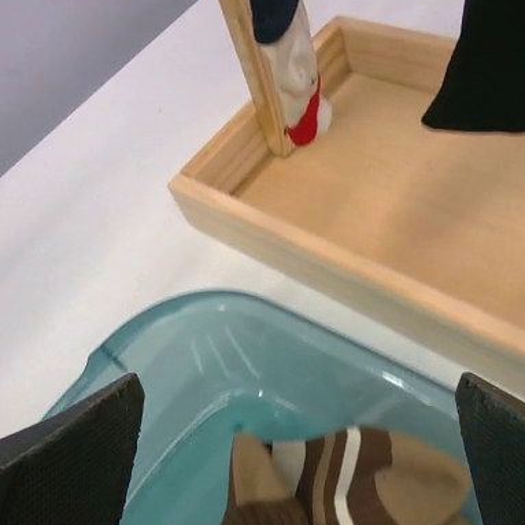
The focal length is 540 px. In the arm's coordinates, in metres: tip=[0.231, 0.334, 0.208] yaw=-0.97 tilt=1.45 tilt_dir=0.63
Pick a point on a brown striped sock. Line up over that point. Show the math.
Brown striped sock: at (376, 490)
Where the gripper would land: (371, 521)
Gap right in the picture ≈ 0.004 m
Gap up in the picture ≈ 0.017 m
Picture right, in the arm's axes = (cos(yaw), sin(yaw)) = (cos(-0.97), sin(-0.97)) = (0.565, -0.825)
Picture up, in the arm's axes = (-sin(yaw), cos(yaw)) = (0.825, 0.565)
Move = gap right × picture right + gap up × picture up = 0.004 × (0.565, -0.825) + 0.017 × (0.825, 0.565) = (0.016, 0.006) m
Goal = tip + move = (0.231, 0.334) + (0.016, 0.006) = (0.247, 0.340) m
Length of the move = √(0.016² + 0.006²) = 0.017 m
Lined up before moving (within 0.02 m)? 0.017 < 0.02, so yes
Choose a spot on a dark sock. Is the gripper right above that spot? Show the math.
Dark sock: at (524, 69)
Where the gripper would land: (371, 521)
Gap right in the picture ≈ 0.089 m
Gap up in the picture ≈ 0.128 m
Picture right, in the arm's axes = (cos(yaw), sin(yaw)) = (cos(-0.97), sin(-0.97)) = (0.565, -0.825)
Picture up, in the arm's axes = (-sin(yaw), cos(yaw)) = (0.825, 0.565)
Move = gap right × picture right + gap up × picture up = 0.089 × (0.565, -0.825) + 0.128 × (0.825, 0.565) = (0.156, -0.001) m
Goal = tip + move = (0.231, 0.334) + (0.156, -0.001) = (0.387, 0.333) m
Length of the move = √(0.156² + (-0.001)²) = 0.156 m
Lined up (within 0.02 m)? 0.156 ≥ 0.02, so no
